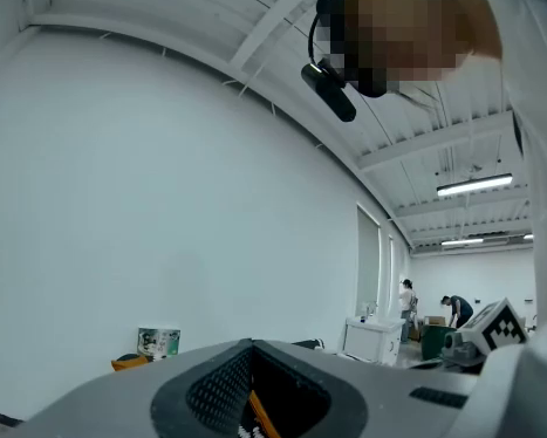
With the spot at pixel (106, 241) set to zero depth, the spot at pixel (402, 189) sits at 2.39 m.
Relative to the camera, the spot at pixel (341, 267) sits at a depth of 1.89 m.
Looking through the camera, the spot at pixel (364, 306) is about 1.95 m away.
